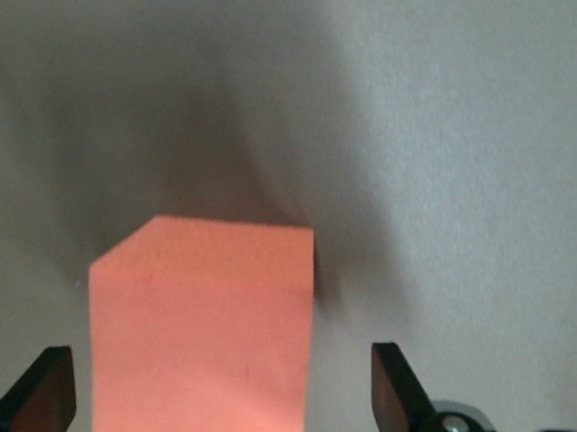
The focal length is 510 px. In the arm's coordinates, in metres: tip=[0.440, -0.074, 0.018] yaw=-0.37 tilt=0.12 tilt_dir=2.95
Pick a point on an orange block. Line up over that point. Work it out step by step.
Orange block: at (200, 343)
Where the gripper would land: (224, 353)
Offset right in the picture ≈ 0.001 m
Offset up in the picture ≈ 0.021 m
Picture right, in the arm's axes = (cos(yaw), sin(yaw)) = (cos(-0.37), sin(-0.37)) = (0.932, -0.362)
Picture up, in the arm's axes = (-sin(yaw), cos(yaw)) = (0.362, 0.932)
Move = offset right × picture right + offset up × picture up = 0.001 × (0.932, -0.362) + 0.021 × (0.362, 0.932) = (0.009, 0.019) m
New position = tip + move = (0.440, -0.074) + (0.009, 0.019) = (0.449, -0.055) m
Distance to move = √(0.009² + 0.019²) = 0.021 m
Lined up before the move (within 0.02 m)? 0.021 ≥ 0.02, so no
